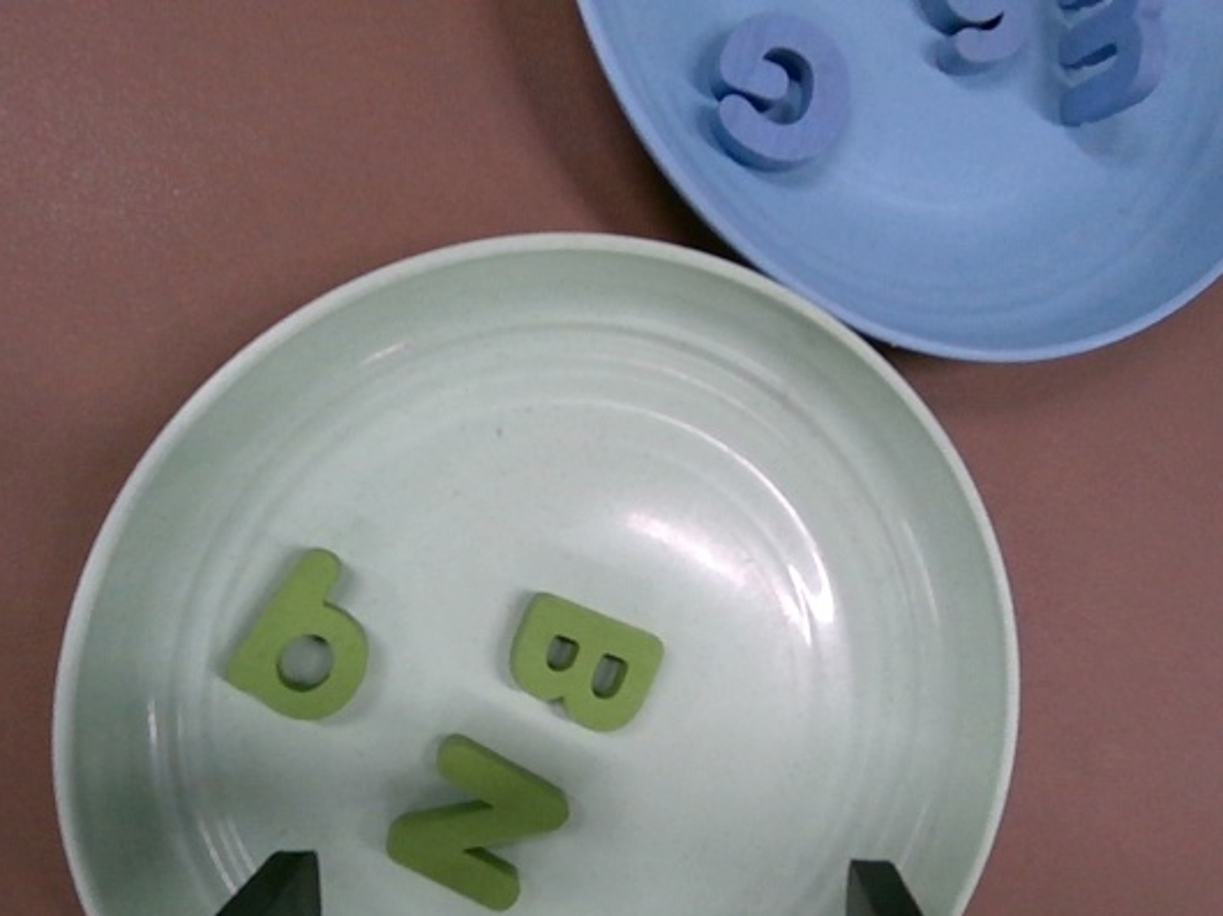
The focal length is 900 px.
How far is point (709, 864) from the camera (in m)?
0.215
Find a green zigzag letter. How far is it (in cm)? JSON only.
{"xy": [441, 843], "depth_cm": 19.1}
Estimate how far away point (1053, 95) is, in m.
0.221
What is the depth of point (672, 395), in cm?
20.0
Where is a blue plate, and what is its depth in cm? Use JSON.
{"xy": [965, 224], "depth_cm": 21.8}
